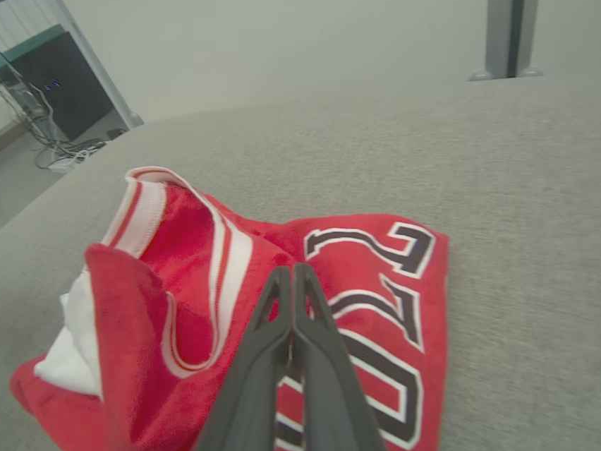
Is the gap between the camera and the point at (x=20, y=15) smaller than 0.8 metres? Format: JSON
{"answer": false}
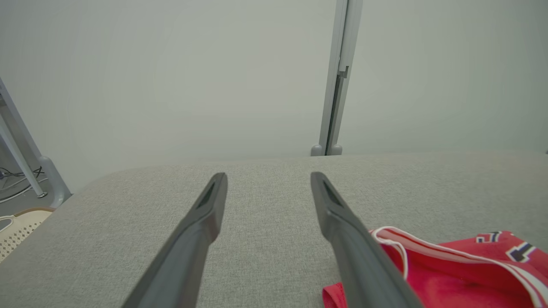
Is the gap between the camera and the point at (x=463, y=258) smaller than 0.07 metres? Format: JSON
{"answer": false}
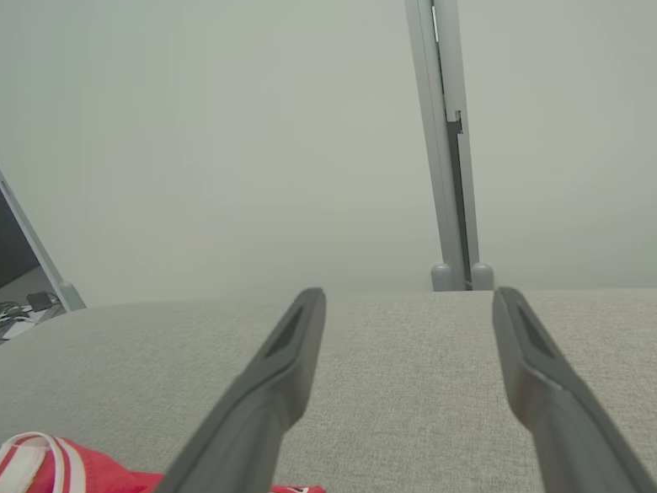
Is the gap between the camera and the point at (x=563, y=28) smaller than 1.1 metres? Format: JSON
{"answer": true}
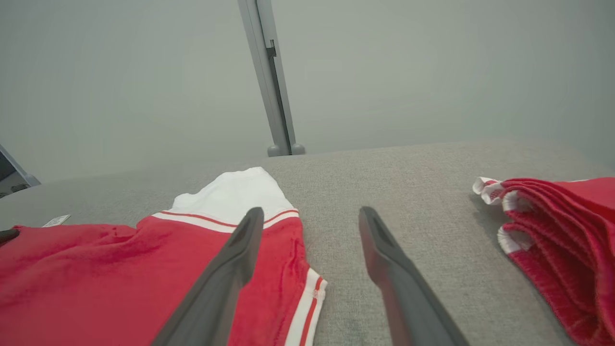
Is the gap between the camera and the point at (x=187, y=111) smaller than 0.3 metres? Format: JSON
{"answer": false}
